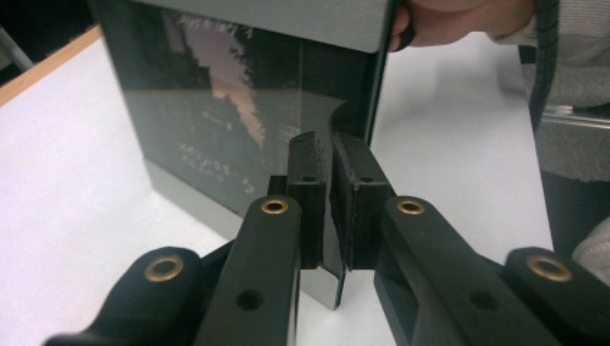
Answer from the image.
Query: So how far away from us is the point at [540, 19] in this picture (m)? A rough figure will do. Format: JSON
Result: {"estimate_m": 0.18}
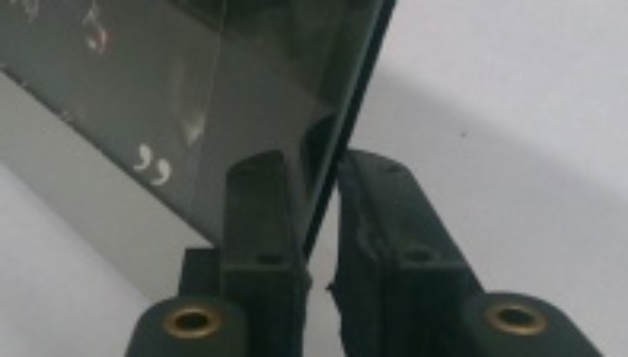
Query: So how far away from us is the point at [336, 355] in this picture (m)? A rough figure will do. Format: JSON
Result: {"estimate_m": 0.15}
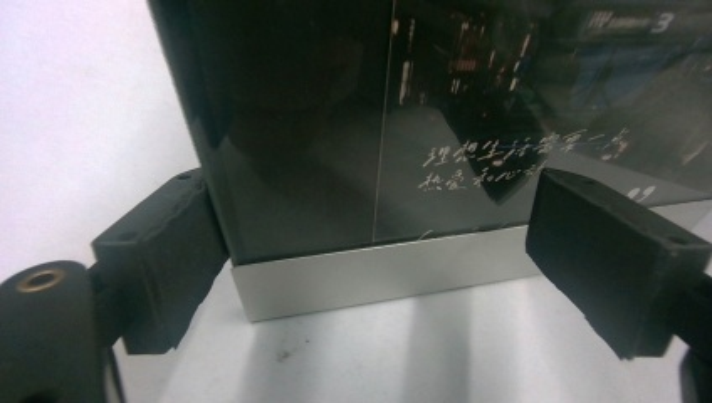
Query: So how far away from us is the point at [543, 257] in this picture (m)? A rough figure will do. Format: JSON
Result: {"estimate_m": 0.09}
